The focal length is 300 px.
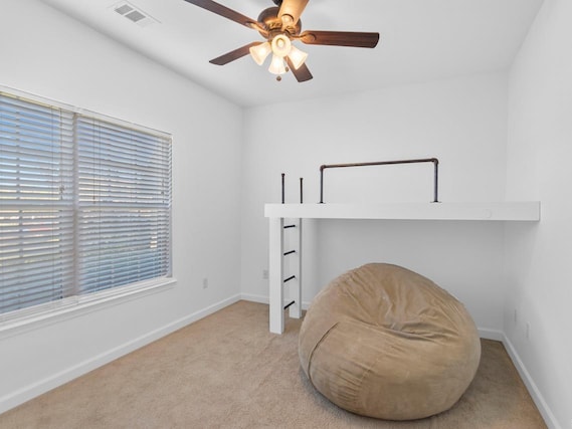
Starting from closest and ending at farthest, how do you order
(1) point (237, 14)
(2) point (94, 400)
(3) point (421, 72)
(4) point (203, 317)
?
1. (1) point (237, 14)
2. (2) point (94, 400)
3. (3) point (421, 72)
4. (4) point (203, 317)

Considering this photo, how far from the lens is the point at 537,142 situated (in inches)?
78.7

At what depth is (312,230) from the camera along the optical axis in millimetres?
3636

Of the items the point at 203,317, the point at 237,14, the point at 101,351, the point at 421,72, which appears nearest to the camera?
the point at 237,14

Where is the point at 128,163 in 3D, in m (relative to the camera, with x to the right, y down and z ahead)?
(-1.38, -0.45, 2.67)

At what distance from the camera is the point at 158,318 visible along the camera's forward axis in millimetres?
2917

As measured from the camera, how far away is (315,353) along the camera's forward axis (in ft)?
6.41

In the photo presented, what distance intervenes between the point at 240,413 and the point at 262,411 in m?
0.14

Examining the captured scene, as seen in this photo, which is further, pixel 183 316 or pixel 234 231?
pixel 234 231

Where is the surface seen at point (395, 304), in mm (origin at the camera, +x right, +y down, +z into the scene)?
(821, 675, 2193)

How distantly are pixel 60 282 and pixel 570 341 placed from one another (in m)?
3.17

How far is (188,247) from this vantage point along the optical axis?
3.26 metres

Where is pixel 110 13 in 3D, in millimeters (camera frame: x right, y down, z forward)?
(-1228, -1409, 2137)

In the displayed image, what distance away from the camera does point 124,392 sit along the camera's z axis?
208 centimetres

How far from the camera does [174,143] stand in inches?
120

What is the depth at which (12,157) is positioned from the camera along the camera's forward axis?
6.34 feet

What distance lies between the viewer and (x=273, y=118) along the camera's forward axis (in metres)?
3.85

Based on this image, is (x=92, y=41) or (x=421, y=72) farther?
(x=421, y=72)

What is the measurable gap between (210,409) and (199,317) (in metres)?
1.57

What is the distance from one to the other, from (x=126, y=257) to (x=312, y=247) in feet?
6.49

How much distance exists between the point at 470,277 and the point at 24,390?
3.69 metres

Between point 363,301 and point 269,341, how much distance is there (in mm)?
1072

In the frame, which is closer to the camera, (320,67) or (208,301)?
(320,67)
